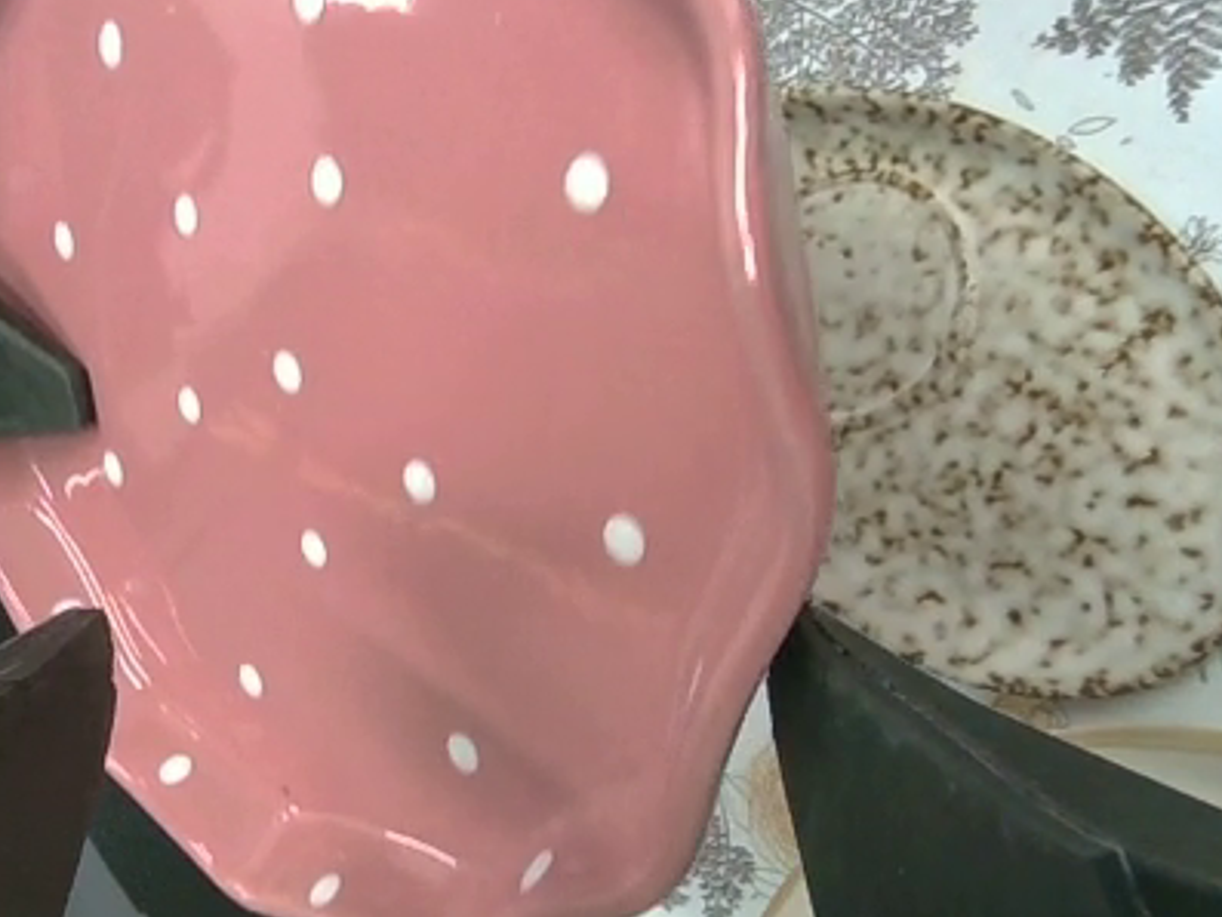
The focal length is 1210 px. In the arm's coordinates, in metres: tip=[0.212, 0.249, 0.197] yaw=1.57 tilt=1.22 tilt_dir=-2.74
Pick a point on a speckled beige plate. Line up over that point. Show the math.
Speckled beige plate: pixel (1060, 481)
Spot straight below the gripper: (550, 642)
Gap right in the image ≈ 0.014 m
Gap up in the image ≈ 0.040 m
Image right, in the arm's axes = (cos(yaw), sin(yaw)) = (cos(1.57), sin(1.57)) = (0.001, 1.000)
Image up, in the arm's axes = (-sin(yaw), cos(yaw)) = (-1.000, 0.001)
Move = gap right · image right + gap up · image up = 0.014 · (0.001, 1.000) + 0.040 · (-1.000, 0.001) = (-0.040, 0.014) m
Target = tip + move = (0.212, 0.249) + (-0.040, 0.014) = (0.172, 0.263) m
Length of the move = √((-0.040)² + 0.014²) = 0.042 m
Lined up before moving (within 0.02 m)? 0.042 ≥ 0.02, so no
